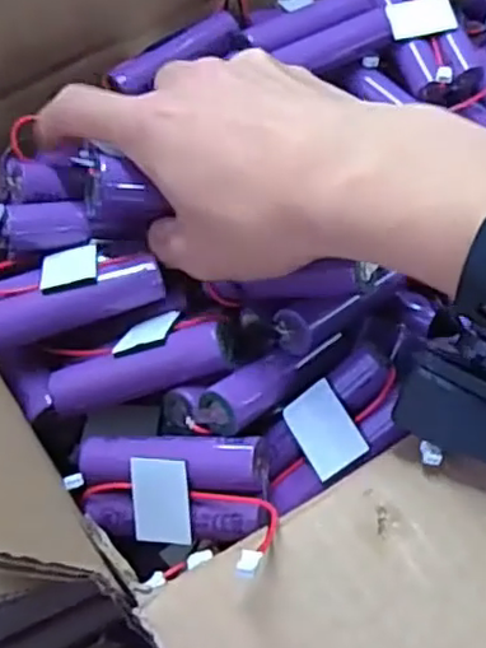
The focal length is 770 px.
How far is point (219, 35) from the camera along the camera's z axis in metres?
0.361

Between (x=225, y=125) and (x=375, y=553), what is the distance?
0.454ft

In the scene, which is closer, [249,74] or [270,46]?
[249,74]

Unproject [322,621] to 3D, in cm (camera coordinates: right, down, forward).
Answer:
(2.3, 8.4, 21.7)

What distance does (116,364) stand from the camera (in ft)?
0.913

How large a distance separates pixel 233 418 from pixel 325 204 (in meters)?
0.084

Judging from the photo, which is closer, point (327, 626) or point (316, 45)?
point (327, 626)

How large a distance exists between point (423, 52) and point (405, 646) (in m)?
0.271

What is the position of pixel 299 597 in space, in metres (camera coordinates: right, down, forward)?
(0.016, 0.079, 0.222)

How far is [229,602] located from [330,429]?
71 millimetres

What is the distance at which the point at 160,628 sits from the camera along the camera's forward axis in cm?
22.3

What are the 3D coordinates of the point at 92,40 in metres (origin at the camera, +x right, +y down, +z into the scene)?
(-0.070, -0.133, 0.360)

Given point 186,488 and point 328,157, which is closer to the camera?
point 328,157

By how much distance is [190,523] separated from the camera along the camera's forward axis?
26.4cm

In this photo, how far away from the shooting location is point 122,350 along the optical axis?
277mm

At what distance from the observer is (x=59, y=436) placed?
0.980 feet

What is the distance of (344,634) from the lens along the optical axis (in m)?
0.214

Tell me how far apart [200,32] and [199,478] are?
0.214 meters

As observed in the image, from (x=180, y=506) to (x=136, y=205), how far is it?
0.367ft

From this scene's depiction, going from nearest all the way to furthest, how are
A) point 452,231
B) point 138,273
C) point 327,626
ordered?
point 452,231, point 327,626, point 138,273

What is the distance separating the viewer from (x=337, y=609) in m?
0.218

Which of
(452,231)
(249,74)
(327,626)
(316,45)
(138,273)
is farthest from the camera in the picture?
(316,45)

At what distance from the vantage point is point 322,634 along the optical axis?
0.704 feet
